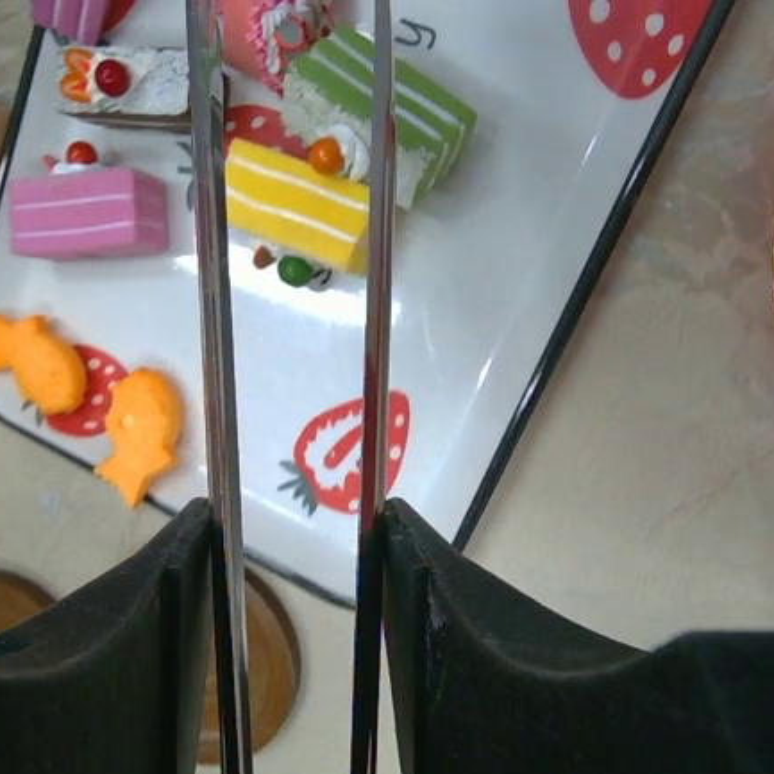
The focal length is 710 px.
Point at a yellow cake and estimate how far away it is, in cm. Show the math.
Pixel: (301, 210)
Edge pixels: (282, 246), (312, 170)
Size in the image = sqrt((312 - 282)^2 + (246 - 170)^2) = 82 px
Actual size ≈ 3.1 cm
Distance = focal length * actual size / size in the image = 710 * 3.1 / 82 = 26.8 cm
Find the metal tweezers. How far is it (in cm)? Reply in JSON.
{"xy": [229, 594], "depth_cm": 12.3}
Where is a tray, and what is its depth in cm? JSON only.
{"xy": [503, 251], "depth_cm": 27.5}
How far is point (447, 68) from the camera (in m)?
0.272
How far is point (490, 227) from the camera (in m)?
0.275
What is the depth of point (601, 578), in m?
0.284
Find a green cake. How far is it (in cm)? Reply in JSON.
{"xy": [329, 81], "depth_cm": 25.0}
